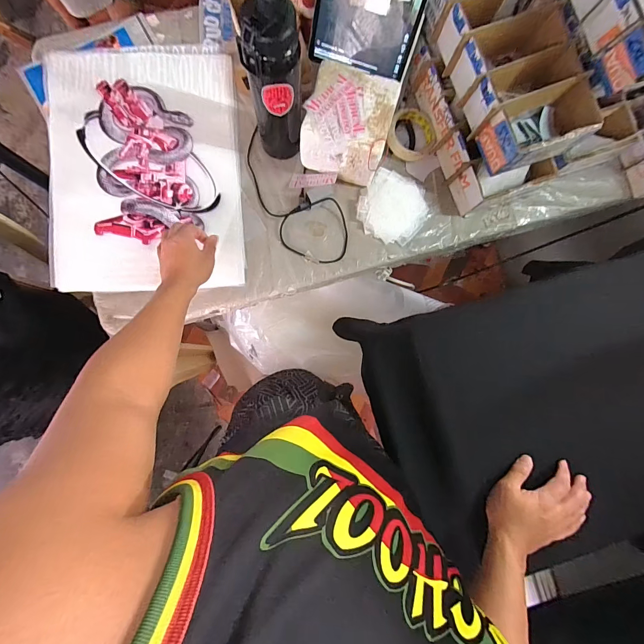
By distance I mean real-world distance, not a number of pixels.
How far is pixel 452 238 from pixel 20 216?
5.306ft

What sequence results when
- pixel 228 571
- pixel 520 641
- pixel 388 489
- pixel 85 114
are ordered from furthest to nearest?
pixel 85 114, pixel 520 641, pixel 388 489, pixel 228 571

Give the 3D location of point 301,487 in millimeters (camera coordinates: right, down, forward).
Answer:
(-13, 109, 214)

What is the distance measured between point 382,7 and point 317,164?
9.33 inches

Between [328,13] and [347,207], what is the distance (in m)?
0.291

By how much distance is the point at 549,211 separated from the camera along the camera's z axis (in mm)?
652

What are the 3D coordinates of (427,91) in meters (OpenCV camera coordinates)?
(0.200, -0.439, 0.616)

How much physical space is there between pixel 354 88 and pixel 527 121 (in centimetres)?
31.4

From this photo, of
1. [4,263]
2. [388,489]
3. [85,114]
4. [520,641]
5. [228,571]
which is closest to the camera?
[228,571]

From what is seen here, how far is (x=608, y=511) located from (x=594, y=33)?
2.651ft

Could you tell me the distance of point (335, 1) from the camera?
0.497 meters

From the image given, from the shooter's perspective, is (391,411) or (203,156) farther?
(203,156)

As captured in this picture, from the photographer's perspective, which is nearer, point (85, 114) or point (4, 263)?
point (85, 114)

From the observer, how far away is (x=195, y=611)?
13.2 centimetres

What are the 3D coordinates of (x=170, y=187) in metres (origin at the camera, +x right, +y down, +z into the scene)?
(-0.284, -0.253, 0.610)

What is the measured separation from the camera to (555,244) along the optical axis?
0.960 m

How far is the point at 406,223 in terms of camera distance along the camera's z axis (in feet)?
2.043

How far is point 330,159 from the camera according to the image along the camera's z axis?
1.903 feet

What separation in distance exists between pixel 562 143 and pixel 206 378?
49.22 inches

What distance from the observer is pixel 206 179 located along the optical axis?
615 millimetres

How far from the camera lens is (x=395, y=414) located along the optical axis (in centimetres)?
49.8

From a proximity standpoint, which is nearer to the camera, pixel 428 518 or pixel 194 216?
pixel 428 518

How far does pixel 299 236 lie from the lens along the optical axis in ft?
2.028
